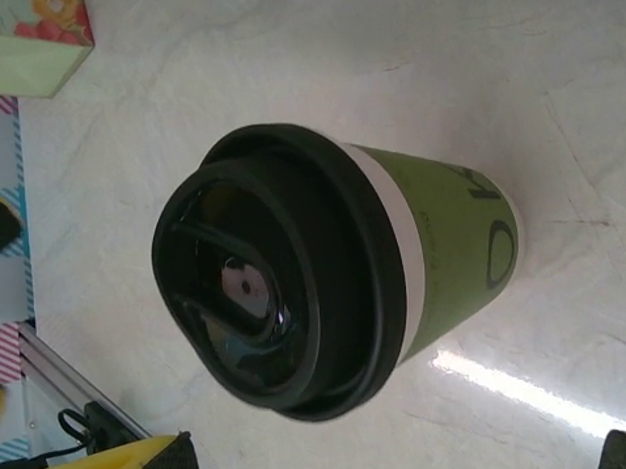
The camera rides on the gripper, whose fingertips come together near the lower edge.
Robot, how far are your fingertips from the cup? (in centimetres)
roughly 4.6 cm

